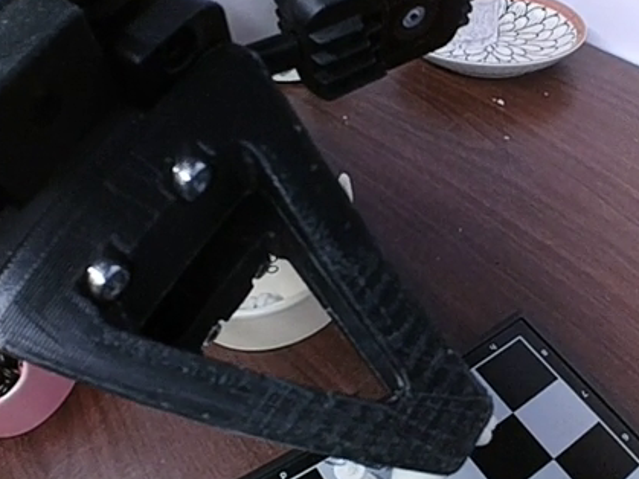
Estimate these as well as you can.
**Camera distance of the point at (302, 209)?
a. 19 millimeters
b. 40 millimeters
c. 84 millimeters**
c. 84 millimeters

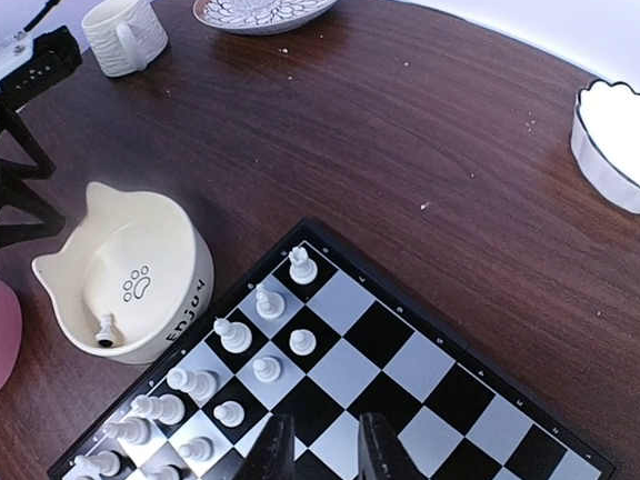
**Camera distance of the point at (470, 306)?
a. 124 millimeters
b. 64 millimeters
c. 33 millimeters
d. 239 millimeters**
d. 239 millimeters

